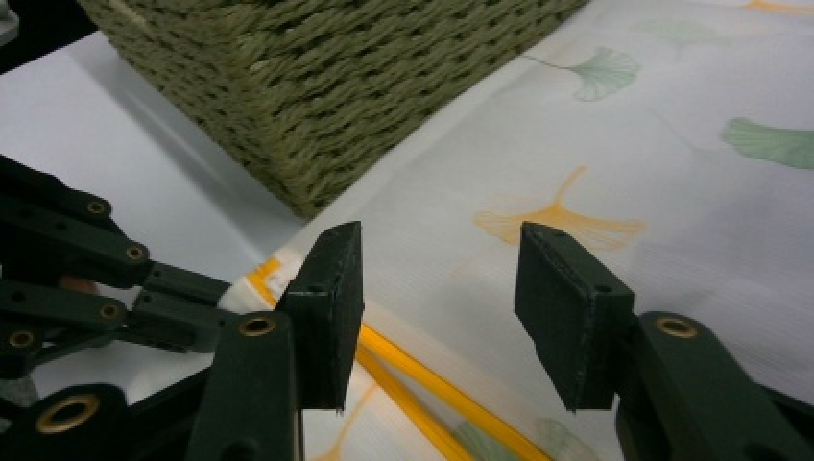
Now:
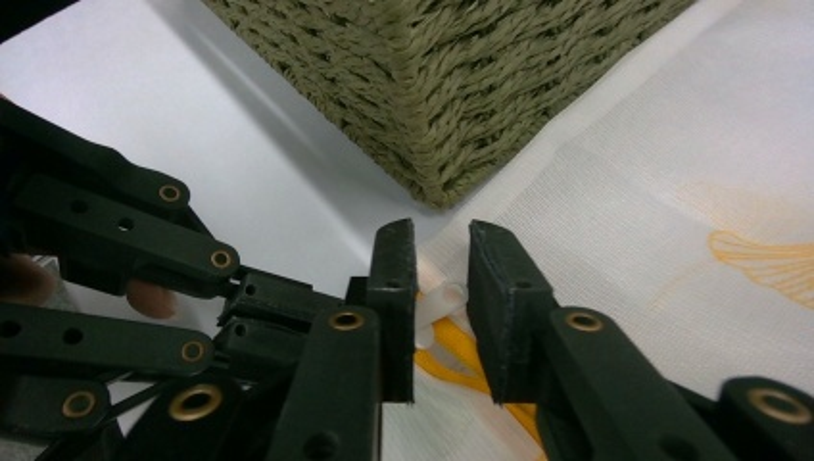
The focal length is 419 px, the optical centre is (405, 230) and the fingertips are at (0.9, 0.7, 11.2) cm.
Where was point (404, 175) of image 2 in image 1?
[285, 197]
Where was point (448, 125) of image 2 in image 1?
[305, 157]
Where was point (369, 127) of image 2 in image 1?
[260, 163]
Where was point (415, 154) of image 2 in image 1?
[285, 179]
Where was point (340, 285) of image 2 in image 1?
[232, 277]
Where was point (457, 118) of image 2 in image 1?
[313, 152]
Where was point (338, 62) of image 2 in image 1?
[230, 116]
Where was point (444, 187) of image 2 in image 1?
[316, 204]
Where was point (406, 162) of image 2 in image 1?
[284, 186]
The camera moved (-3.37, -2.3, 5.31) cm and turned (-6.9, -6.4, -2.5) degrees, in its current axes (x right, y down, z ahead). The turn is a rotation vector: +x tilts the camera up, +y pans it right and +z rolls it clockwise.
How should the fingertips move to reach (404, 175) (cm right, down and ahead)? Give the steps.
Match in image 1: (285, 197)
Lens distortion: small
Without the rotation = (285, 197) rotated by (6.9, 6.4, 2.5) degrees = (335, 143)
Shift in x = 335 − 404 = -69 px
Pixels from centre = 335 − 405 = -70 px
Depth = (focal length × move right − pixels from centre × move ahead) / shift = (419 × (-3.37) − (-70) × 5.31) / (-69) = (-1412.03 − (-371.7)) / (-69) = -1040.33 / (-69) = 15.1 cm
Right of the camera = (x − centre x) × depth / focal length = (404 − 405) × 15.1 / 419 = 0.0 cm
Down from the camera = (y − centre y) × depth / focal length = (175 − 230) × 15.1 / 419 = -2.0 cm
Offset = (right, down, depth) − fingertips = (0.0, -2.0, 15.1) − (0.9, 0.7, 11.2) = (-0.9, -2.7, 3.9) cm
Is that point where the fingertips would close? no
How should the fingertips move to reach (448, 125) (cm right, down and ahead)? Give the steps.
Match in image 1: (305, 157)
Lens distortion: small
Without the rotation = (305, 157) rotated by (6.9, 6.4, 2.5) degrees = (356, 102)
Shift in x = 356 − 448 = -92 px
Pixels from centre = 356 − 405 = -49 px
Depth = (focal length × move right − pixels from centre × move ahead) / shift = (419 × (-3.37) − (-49) × 5.31) / (-92) = (-1412.03 − (-260.19)) / (-92) = -1151.84 / (-92) = 12.5 cm
Right of the camera = (x − centre x) × depth / focal length = (448 − 405) × 12.5 / 419 = 1.3 cm
Down from the camera = (y − centre y) × depth / focal length = (125 − 230) × 12.5 / 419 = -3.1 cm
Offset = (right, down, depth) − fingertips = (1.3, -3.1, 12.5) − (0.9, 0.7, 11.2) = (0.4, -3.8, 1.3) cm
Is that point where the fingertips would close? no
